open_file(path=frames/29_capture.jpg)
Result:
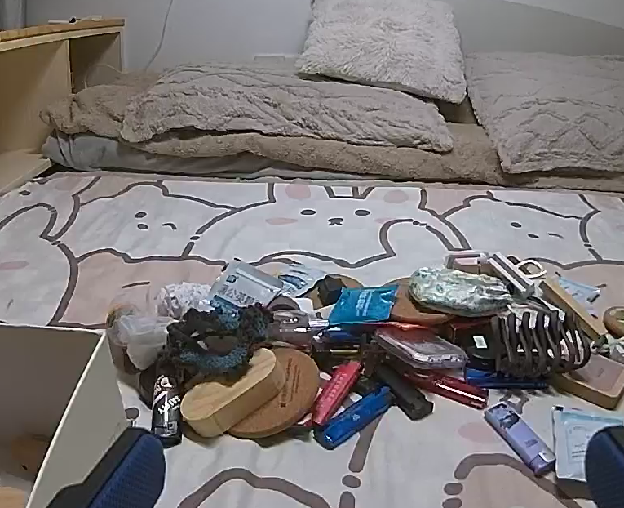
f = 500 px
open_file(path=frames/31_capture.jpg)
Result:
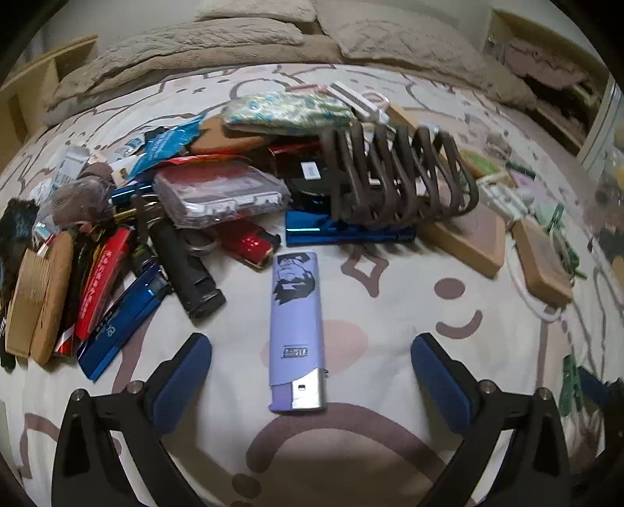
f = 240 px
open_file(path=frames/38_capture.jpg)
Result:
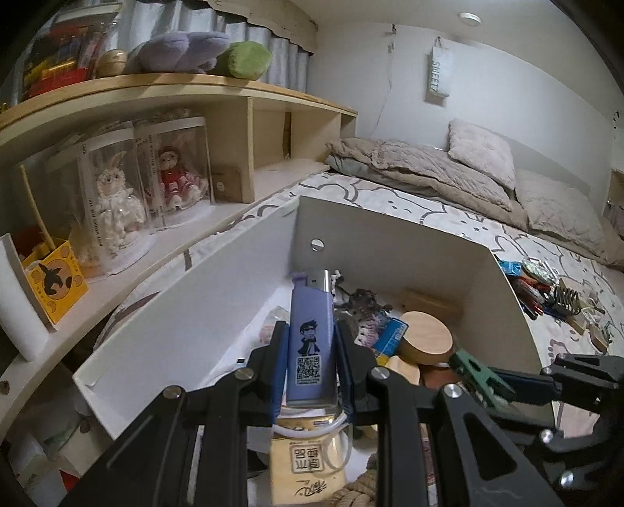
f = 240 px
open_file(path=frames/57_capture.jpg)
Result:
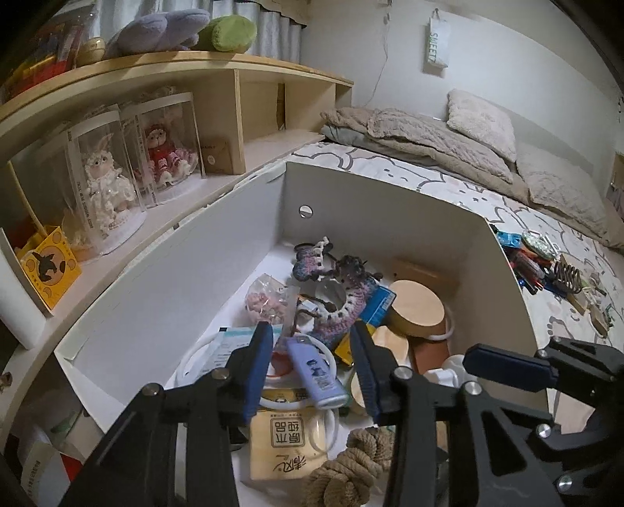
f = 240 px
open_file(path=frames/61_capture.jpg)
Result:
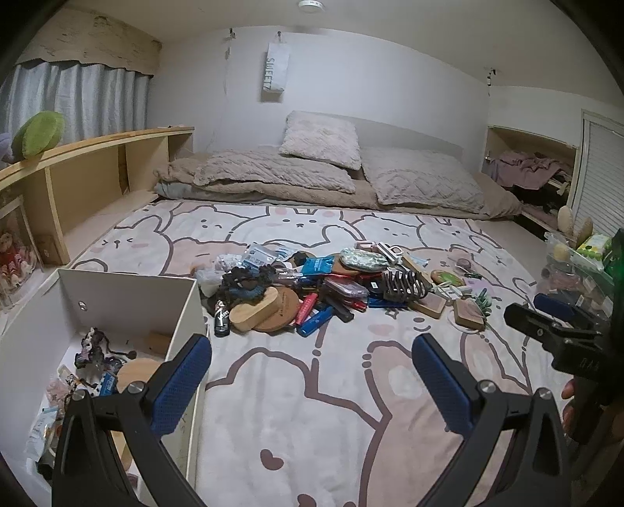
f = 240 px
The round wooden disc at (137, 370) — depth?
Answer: About 8.1 inches from the camera.
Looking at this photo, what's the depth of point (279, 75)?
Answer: It's about 35.9 inches away.
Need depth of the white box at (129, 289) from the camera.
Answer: Around 9.6 inches.
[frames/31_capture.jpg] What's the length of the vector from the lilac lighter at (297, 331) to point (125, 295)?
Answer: Around 3.9 inches, point to point.
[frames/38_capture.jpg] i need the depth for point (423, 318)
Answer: Roughly 9.5 inches.
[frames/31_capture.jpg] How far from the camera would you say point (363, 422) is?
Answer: I'd estimate 3.4 inches.
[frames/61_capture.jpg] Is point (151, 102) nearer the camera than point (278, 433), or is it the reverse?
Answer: Point (278, 433) is closest.
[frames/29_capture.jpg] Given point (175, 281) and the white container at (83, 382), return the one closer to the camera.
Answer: The white container at (83, 382), by the look of it.
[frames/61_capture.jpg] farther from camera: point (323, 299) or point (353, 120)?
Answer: Point (353, 120), it's more distant.
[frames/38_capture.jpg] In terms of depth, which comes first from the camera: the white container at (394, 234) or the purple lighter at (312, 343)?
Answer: Pretty sure it's the purple lighter.
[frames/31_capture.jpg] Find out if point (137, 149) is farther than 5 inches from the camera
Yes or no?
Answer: Yes.
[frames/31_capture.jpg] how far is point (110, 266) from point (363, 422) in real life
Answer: Approximately 6.3 inches.
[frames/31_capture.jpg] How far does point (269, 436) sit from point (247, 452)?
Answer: It comes to 0.5 inches.
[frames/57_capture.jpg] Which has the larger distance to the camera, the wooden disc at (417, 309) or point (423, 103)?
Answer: Point (423, 103) is further away.
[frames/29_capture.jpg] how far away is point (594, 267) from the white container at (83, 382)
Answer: 26.3 inches or so.
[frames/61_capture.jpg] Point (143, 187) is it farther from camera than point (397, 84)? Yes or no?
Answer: No.
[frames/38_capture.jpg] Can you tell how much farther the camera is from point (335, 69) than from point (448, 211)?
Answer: Estimated 12.2 inches.
